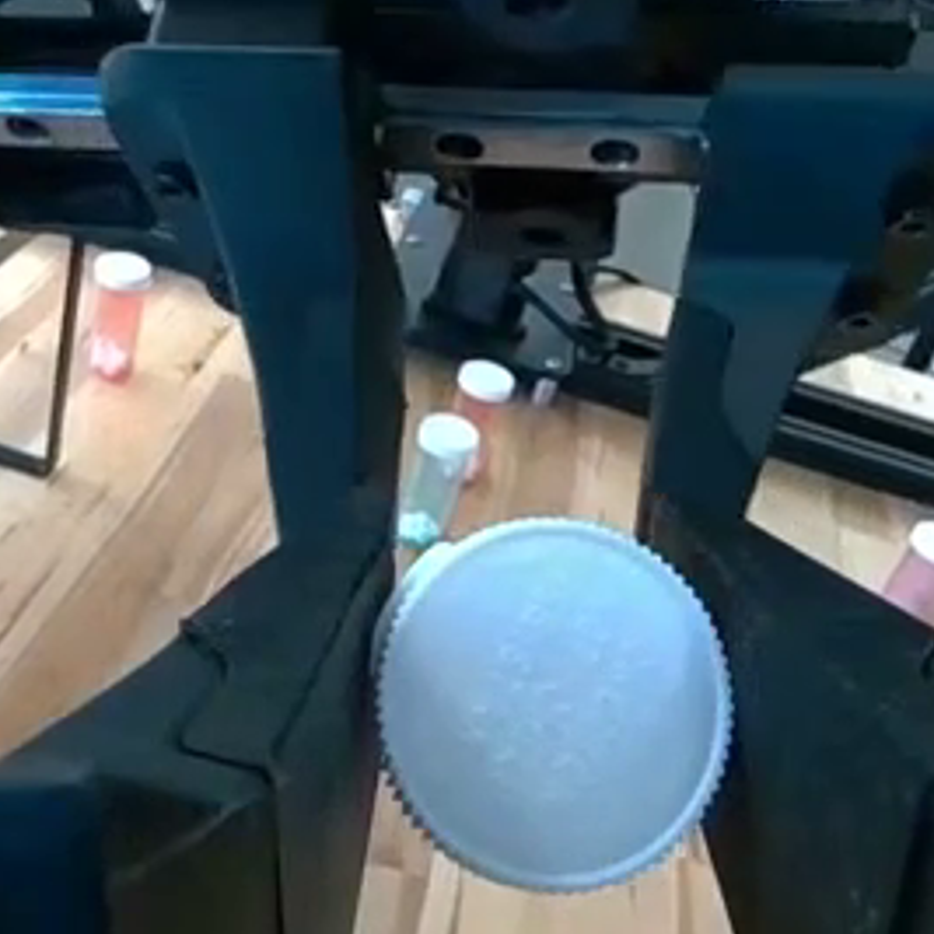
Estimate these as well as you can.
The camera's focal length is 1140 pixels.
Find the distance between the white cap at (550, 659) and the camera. Looks like 8.3cm.
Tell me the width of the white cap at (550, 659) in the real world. 2.6cm or so.
